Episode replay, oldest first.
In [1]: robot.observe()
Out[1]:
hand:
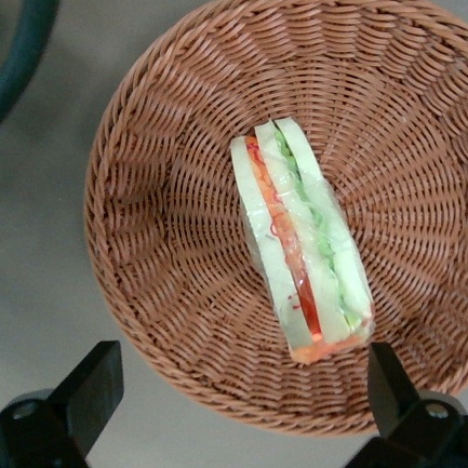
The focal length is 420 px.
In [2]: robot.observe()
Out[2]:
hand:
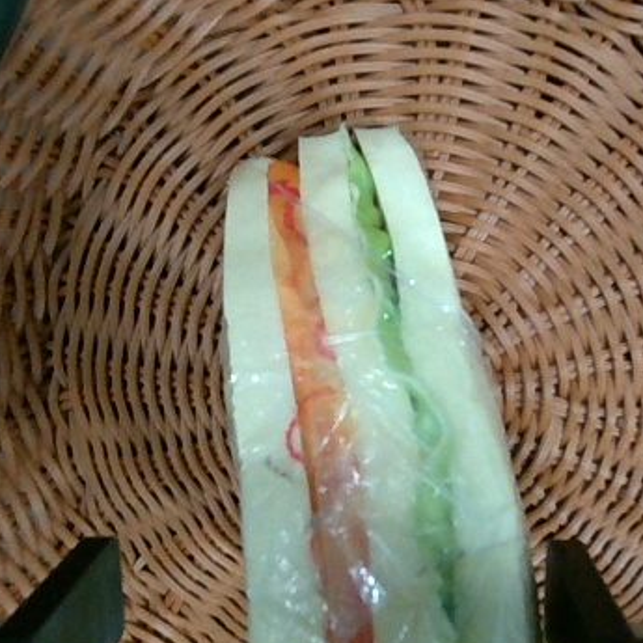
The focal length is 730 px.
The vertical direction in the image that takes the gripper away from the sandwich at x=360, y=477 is down.
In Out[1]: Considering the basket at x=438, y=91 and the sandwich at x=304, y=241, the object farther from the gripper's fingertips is the basket.
